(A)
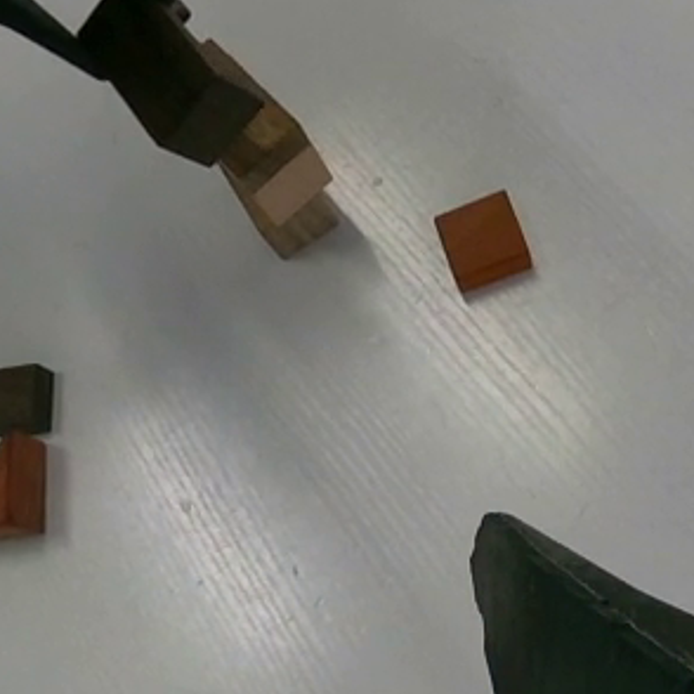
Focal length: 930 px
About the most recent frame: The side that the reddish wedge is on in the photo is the left.
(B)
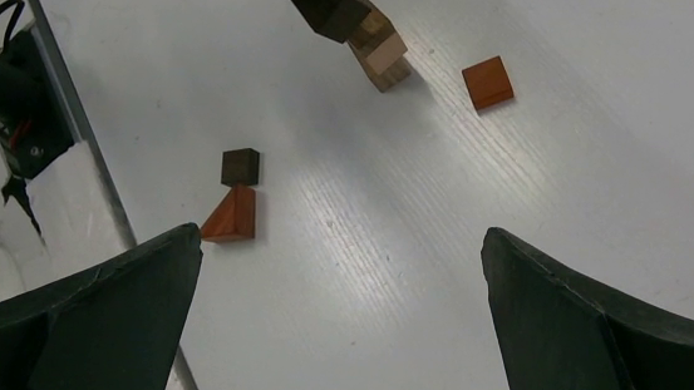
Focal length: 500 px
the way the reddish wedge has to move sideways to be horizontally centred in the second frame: right.
